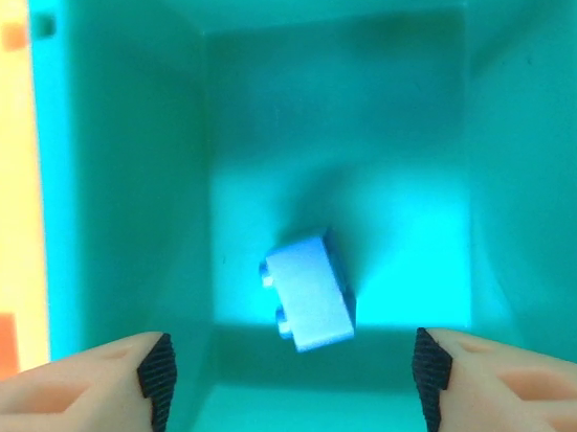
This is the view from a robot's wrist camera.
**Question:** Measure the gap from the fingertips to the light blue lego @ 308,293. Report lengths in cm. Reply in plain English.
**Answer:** The straight-line distance between the gripper tips and the light blue lego @ 308,293 is 3.3 centimeters.

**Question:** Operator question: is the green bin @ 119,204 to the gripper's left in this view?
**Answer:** yes

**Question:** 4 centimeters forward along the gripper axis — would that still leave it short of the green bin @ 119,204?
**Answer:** no

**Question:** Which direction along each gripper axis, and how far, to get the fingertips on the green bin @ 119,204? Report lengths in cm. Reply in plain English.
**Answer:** In the end effector's own frame, reaching the green bin @ 119,204 takes a move of 4.6 centimeters to the left, 2.4 centimeters up and 2.6 centimeters forward.

